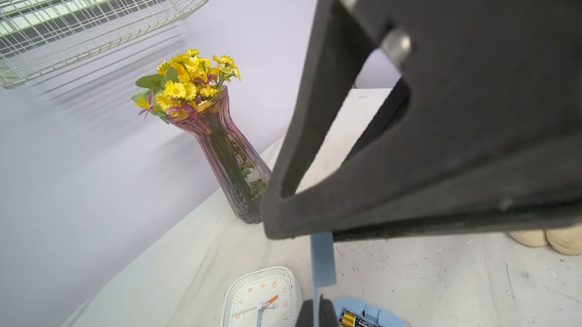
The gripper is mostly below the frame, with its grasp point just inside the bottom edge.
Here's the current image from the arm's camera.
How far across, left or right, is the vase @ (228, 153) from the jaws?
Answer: 14.6 centimeters left, roughly.
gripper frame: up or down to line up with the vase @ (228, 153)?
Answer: Shift down.
